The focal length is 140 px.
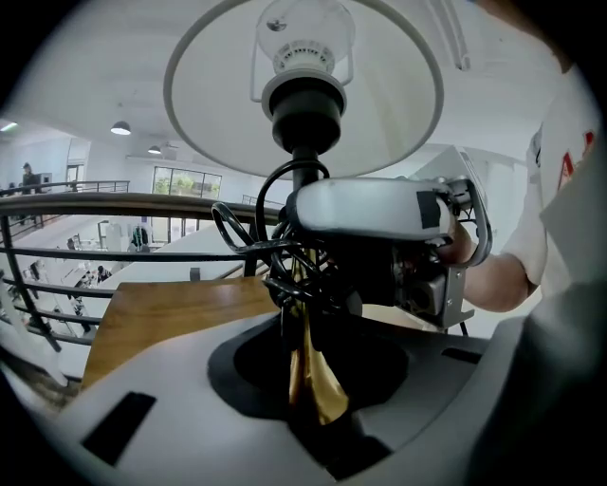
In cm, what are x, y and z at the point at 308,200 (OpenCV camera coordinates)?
(0.2, -2.0, 6.5)

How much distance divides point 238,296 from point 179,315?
0.192 m

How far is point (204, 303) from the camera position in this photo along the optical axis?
363 millimetres

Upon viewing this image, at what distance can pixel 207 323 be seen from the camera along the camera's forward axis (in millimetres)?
302

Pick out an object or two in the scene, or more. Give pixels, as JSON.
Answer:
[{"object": "thin gold stem", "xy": [308, 365]}, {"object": "black socket", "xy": [304, 101]}, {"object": "black cord", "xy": [246, 237]}]

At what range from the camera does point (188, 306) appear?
1.076 feet

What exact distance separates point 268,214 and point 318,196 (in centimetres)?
58.2

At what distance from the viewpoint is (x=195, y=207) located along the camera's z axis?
0.429 m

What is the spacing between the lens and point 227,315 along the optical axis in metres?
0.351

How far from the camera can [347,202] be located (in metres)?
0.060

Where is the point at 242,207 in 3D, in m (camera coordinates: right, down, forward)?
(-0.246, -0.142, 0.535)

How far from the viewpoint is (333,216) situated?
0.205 ft

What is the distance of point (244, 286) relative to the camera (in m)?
0.509
